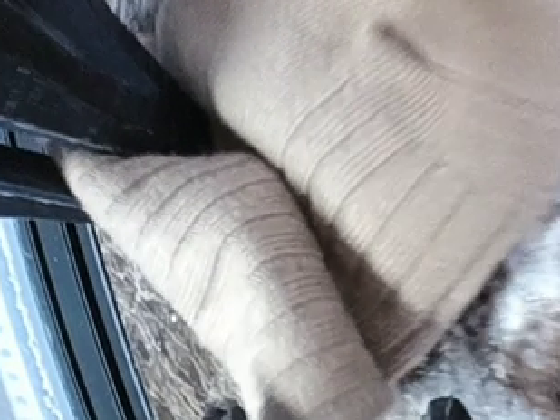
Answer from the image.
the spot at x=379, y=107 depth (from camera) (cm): 8.8
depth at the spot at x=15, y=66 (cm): 7.9
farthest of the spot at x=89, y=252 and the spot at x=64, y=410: spot at x=64, y=410
